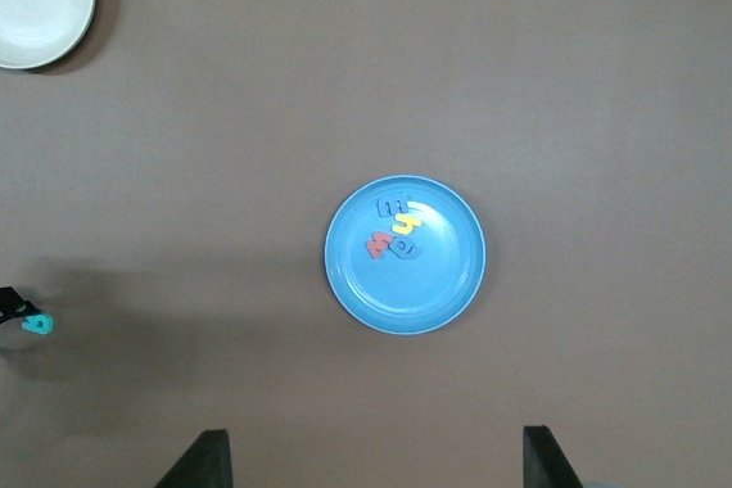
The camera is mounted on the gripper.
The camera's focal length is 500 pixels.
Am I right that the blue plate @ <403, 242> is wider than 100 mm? yep
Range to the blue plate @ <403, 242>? 626 mm
